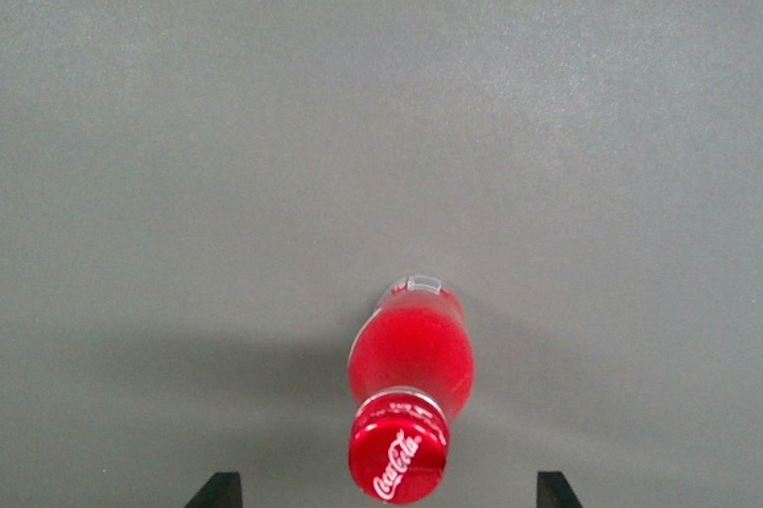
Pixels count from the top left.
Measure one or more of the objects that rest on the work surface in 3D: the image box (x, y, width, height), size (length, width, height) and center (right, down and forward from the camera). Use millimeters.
- red Coca-Cola bottle: [348, 276, 126, 228], [42, 34, 188], [14, 35, 211] mm

